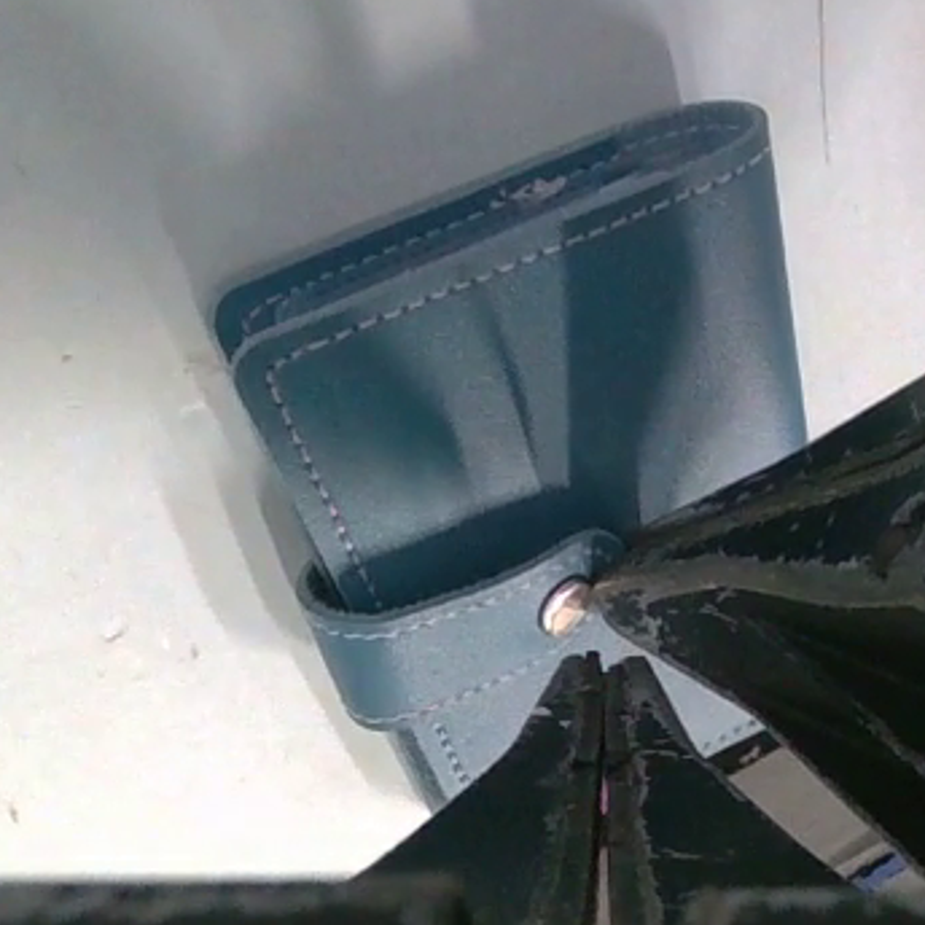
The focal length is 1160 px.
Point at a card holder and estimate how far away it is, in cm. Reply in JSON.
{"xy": [520, 369], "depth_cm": 14.8}
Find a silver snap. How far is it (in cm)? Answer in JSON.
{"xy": [566, 603], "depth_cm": 16.7}
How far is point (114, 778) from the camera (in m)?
0.167
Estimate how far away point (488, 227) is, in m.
0.142
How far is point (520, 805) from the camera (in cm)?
9.5
